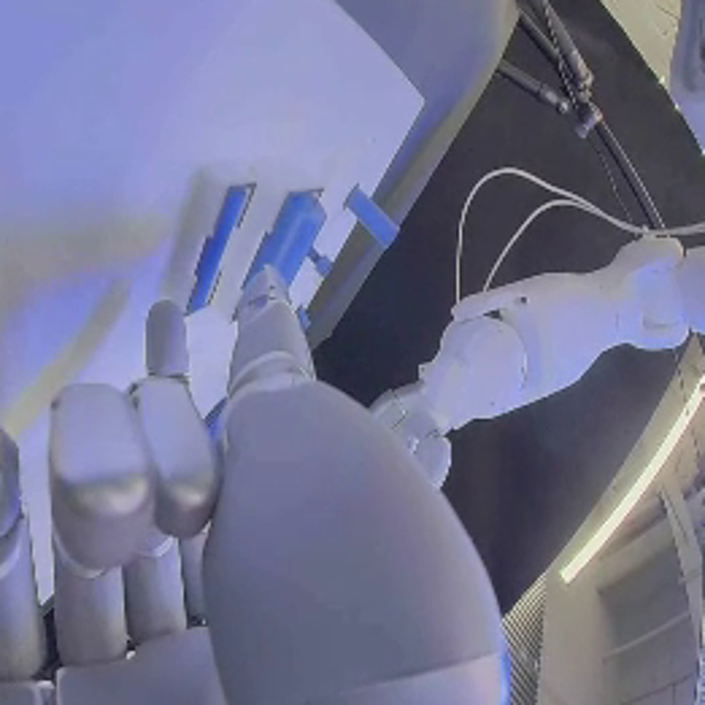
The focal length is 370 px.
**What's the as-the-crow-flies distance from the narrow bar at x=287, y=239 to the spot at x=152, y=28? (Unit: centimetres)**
10.0 cm.

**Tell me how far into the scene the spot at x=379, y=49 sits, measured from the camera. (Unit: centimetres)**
18.4 cm.

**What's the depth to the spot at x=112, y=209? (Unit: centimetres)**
8.9 cm.

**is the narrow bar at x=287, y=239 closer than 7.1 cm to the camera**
No.

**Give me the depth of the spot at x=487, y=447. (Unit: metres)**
0.995 m.

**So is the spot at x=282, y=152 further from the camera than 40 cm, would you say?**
No.

